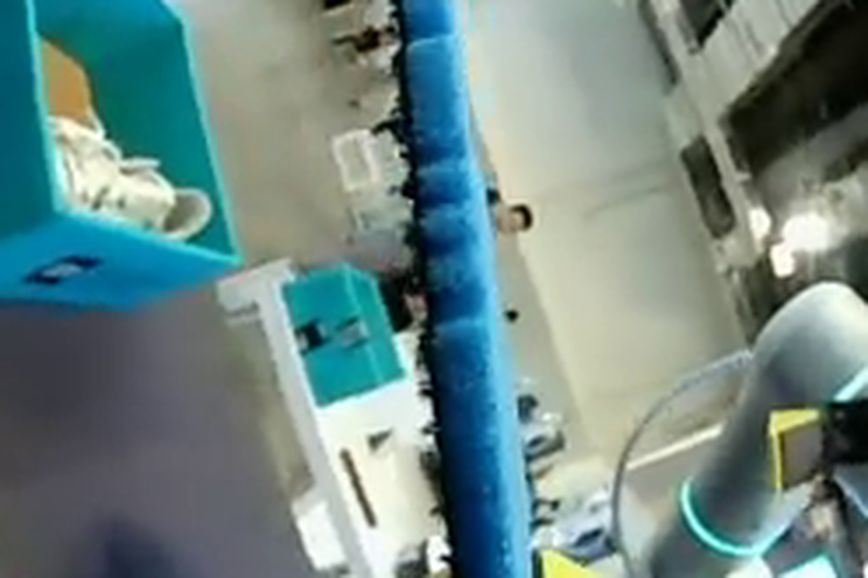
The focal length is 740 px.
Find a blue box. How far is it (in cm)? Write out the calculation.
Pixel: (334, 299)
Edges: (325, 272), (362, 392)
Size in the image = √((362 - 325)² + (392 - 272)²) = 126 px
Physical size ≈ 27.7 cm
Distance from the camera = focal length × physical size / size in the image = 740 × 27.7 / 126 = 162.7 cm
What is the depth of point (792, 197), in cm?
821.4
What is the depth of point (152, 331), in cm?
76.3
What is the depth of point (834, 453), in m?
0.26
